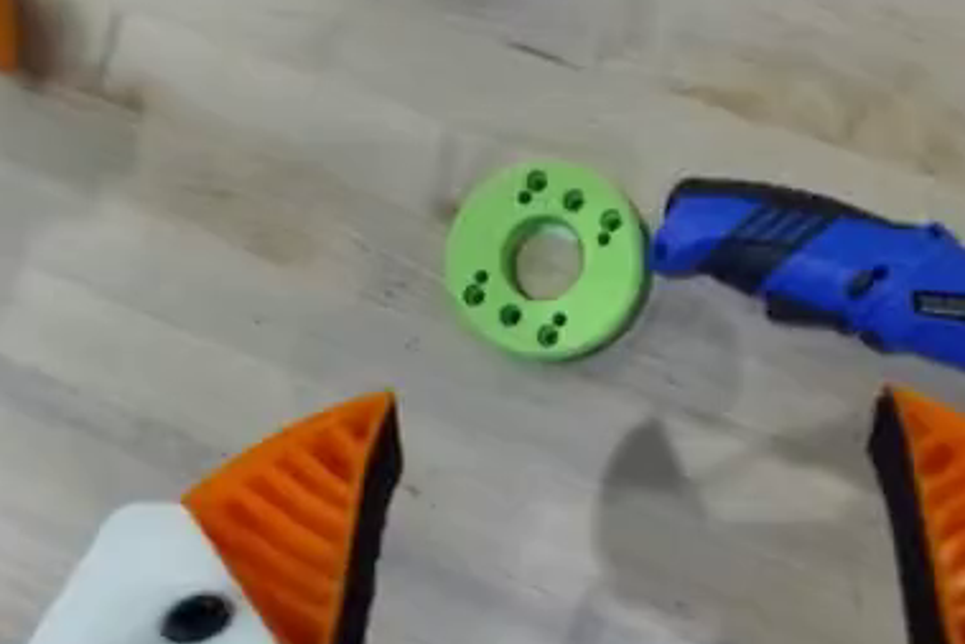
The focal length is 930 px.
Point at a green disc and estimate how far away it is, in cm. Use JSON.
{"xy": [538, 194], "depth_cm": 40.9}
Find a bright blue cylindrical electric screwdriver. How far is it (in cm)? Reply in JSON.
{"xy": [859, 276], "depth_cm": 36.6}
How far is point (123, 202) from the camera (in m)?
0.46
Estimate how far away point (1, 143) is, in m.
0.47
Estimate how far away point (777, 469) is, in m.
0.41
